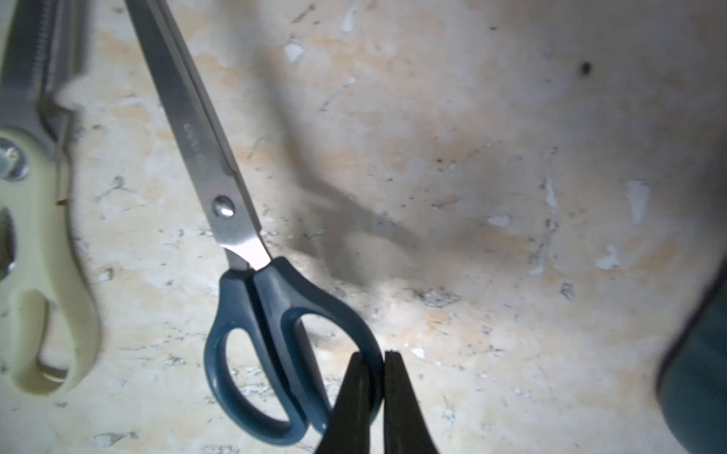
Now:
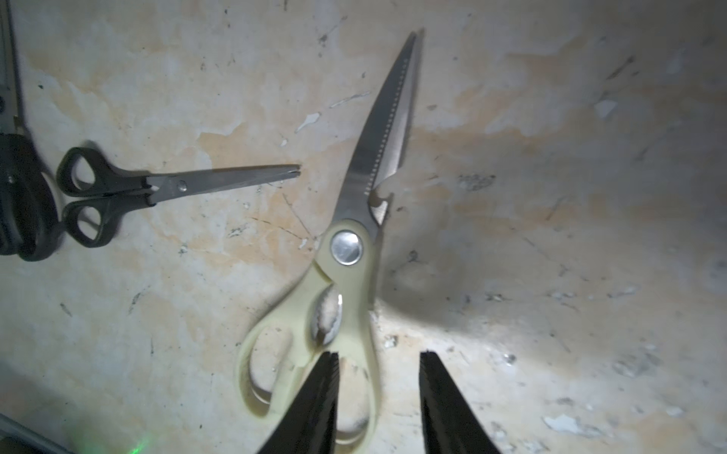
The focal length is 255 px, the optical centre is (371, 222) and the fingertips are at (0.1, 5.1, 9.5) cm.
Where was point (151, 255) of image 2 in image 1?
out of view
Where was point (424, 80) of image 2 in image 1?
out of view
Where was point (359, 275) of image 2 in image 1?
[32, 196]
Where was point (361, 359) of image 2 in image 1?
[48, 290]
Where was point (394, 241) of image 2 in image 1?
[95, 162]
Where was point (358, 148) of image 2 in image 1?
[11, 37]
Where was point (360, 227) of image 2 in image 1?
[28, 138]
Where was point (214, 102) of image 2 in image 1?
out of view
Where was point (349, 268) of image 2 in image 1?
[15, 185]
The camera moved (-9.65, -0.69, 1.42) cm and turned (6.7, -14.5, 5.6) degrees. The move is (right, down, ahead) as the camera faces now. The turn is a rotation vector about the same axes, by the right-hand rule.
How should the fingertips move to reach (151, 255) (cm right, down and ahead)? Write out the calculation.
Same point in image 1: out of view, so can't triangulate
Depth by eye: about 14.9 cm
Right of the camera = (x - centre x) * depth / focal length = (151 - 371) * 14.9 / 255 = -12.9 cm
Down from the camera = (y - centre y) * depth / focal length = (255 - 222) * 14.9 / 255 = 1.9 cm
From the fingertips = (right, down, depth) - fingertips = (-12.9, 1.9, 14.9) - (0.1, 5.1, 9.5) = (-13.0, -3.2, 5.4) cm
Is that point where the fingertips would close? no
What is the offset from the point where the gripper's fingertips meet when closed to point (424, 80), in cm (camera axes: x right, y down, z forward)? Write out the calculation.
Same point in image 1: out of view, so can't triangulate
Depth by eye: about 10.6 cm
Right of the camera: about 2.2 cm
Down from the camera: about -5.5 cm
From the fingertips = (right, down, depth) - fingertips = (2.2, -5.5, 10.6) - (0.1, 5.1, 9.5) = (2.1, -10.6, 1.1) cm
Is that point where the fingertips would close? no
